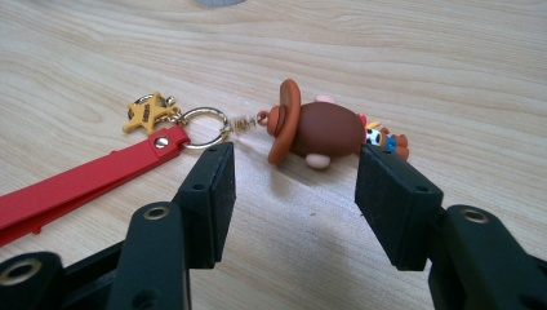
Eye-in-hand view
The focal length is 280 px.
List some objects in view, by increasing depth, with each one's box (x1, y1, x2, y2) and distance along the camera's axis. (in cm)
1. red strap keychain: [0, 92, 228, 247], 12.2 cm
2. brown cowboy figurine: [258, 79, 409, 169], 12.7 cm
3. gold star charm: [123, 92, 179, 134], 15.8 cm

